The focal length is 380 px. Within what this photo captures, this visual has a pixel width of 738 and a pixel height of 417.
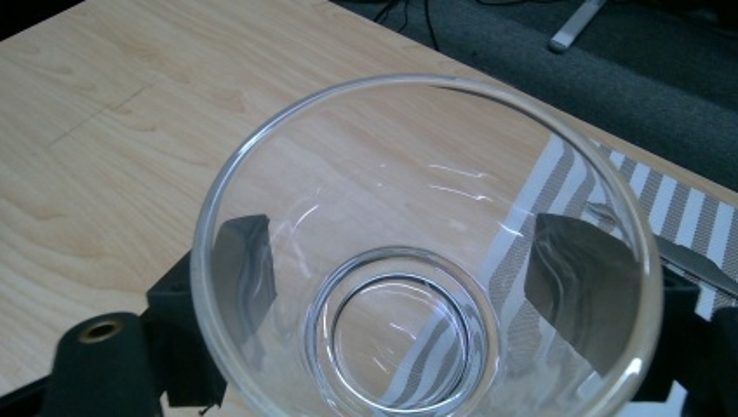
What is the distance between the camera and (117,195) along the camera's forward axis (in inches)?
11.51

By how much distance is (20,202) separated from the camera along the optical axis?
287 millimetres

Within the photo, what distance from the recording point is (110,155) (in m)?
0.31

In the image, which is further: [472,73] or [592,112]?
[592,112]

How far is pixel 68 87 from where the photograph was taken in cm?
34.7

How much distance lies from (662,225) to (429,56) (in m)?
0.26

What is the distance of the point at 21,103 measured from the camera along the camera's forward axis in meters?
0.34

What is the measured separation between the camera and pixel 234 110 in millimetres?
342

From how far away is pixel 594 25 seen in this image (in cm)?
157.4

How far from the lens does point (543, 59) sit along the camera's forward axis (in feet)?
4.75

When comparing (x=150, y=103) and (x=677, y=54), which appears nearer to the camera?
(x=150, y=103)

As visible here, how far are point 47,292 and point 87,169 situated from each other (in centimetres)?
10.3

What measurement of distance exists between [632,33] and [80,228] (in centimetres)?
197.7

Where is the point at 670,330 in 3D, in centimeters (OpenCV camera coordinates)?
(5.5, 2.2, 6.8)

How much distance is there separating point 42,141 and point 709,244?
1.792ft

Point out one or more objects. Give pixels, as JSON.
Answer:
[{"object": "clear glass", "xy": [418, 252]}]

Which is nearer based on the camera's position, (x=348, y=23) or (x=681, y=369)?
(x=681, y=369)

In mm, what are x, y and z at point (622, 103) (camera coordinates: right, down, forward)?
(908, -376, 1343)
